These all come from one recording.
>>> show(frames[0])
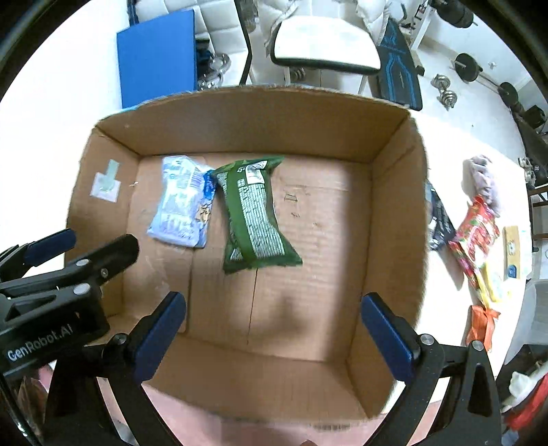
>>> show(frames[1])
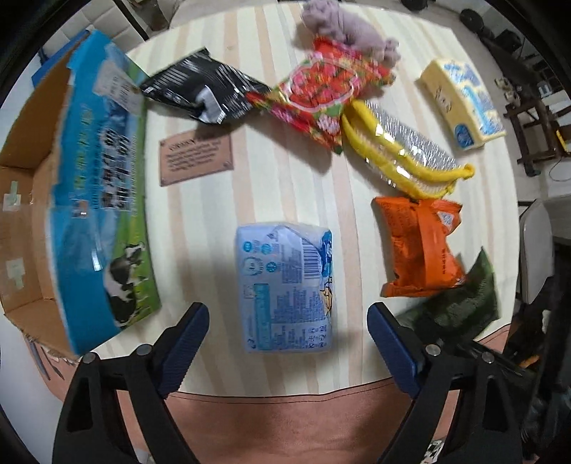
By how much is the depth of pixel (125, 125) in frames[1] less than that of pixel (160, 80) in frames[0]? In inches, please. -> 14.0 inches
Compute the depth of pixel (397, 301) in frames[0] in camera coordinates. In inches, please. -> 5.7 inches
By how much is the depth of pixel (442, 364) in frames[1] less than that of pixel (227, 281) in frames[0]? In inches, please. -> 7.3 inches
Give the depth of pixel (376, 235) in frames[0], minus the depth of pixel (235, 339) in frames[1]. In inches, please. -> 1.3 inches
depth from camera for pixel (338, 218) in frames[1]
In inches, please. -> 6.4 inches
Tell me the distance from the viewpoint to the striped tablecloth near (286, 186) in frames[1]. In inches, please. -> 6.4 inches
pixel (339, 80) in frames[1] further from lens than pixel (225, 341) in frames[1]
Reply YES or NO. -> NO
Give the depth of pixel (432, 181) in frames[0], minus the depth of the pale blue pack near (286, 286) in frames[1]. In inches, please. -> 3.0 inches
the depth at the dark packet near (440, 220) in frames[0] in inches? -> 8.2 inches
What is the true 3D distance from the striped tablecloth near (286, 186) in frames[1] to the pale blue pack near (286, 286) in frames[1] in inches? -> 2.9 inches
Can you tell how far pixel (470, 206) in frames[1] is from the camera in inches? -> 6.2 inches
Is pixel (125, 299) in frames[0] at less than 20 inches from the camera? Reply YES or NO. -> YES
